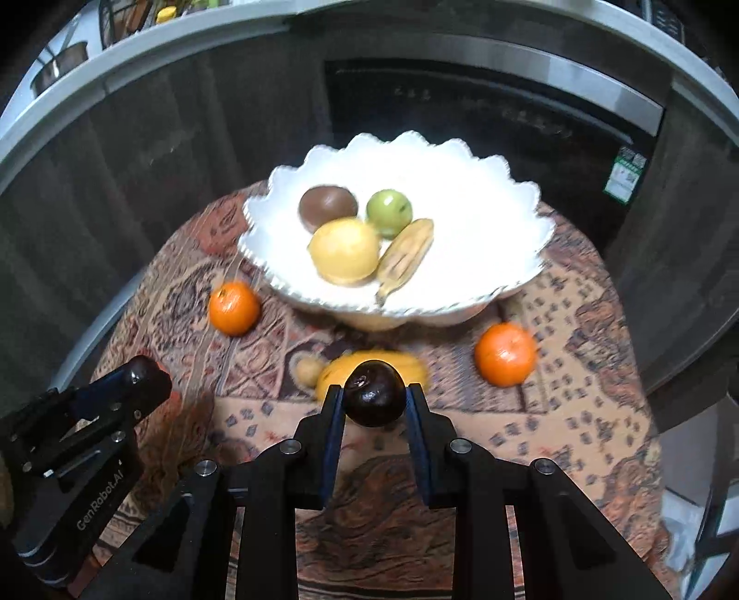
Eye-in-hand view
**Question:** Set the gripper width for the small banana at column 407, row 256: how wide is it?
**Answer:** 3.1 cm

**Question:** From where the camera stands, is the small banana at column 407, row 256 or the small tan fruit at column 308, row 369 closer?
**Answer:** the small tan fruit

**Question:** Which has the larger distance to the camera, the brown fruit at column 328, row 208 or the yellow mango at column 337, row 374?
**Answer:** the brown fruit

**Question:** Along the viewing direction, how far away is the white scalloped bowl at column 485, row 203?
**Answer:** 28.1 cm

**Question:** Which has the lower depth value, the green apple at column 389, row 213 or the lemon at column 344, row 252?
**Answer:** the lemon

